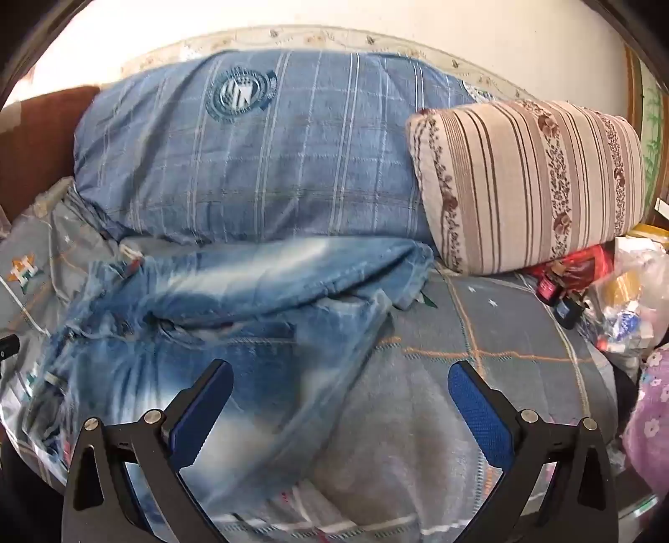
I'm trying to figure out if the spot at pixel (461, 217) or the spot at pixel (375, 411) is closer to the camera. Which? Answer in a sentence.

Between the spot at pixel (461, 217) and the spot at pixel (375, 411), the one that comes first in depth is the spot at pixel (375, 411).

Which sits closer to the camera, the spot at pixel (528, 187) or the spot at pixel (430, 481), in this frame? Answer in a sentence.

Looking at the spot at pixel (528, 187) and the spot at pixel (430, 481), the camera sits closer to the spot at pixel (430, 481).

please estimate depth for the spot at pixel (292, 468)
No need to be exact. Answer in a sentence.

Relative to the camera, the spot at pixel (292, 468) sits at a depth of 16 centimetres.

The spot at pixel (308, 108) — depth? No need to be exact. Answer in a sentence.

The photo places the spot at pixel (308, 108) at a depth of 44 centimetres.

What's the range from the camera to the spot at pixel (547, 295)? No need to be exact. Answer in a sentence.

The camera is separated from the spot at pixel (547, 295) by 40 centimetres.

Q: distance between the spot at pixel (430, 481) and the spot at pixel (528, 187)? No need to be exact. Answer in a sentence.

The distance from the spot at pixel (430, 481) to the spot at pixel (528, 187) is 45 centimetres.

